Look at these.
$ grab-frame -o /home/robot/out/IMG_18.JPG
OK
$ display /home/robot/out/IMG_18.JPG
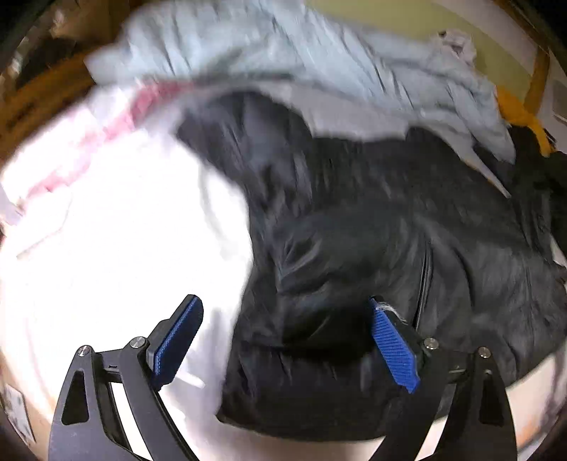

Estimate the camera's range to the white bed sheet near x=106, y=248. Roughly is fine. 156mm
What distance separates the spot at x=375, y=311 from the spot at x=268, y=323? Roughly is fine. 63mm
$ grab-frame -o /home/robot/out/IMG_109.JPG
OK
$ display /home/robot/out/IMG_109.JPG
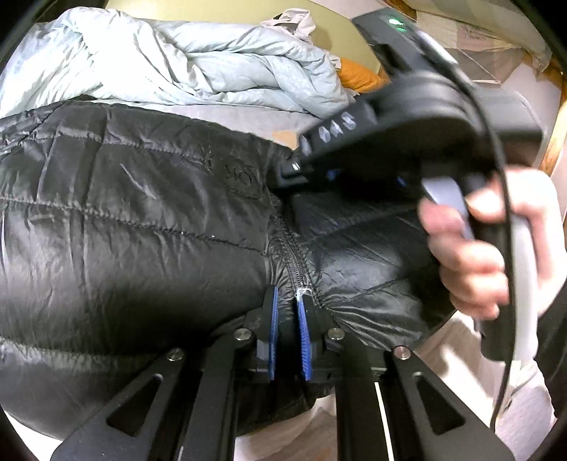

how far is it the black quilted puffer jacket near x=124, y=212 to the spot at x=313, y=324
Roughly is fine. 97mm
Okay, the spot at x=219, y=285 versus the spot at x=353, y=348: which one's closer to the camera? the spot at x=353, y=348
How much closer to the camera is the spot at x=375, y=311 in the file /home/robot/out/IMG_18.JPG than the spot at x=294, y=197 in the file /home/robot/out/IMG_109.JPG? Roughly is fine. 63mm
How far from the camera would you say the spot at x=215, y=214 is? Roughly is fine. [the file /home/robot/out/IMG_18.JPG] 191mm
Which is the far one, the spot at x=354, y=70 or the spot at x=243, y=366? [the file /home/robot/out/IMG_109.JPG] the spot at x=354, y=70
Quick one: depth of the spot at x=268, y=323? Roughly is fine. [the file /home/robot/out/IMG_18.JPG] 124mm
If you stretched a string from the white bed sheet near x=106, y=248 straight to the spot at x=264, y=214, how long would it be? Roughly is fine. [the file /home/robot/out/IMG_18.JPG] 156mm
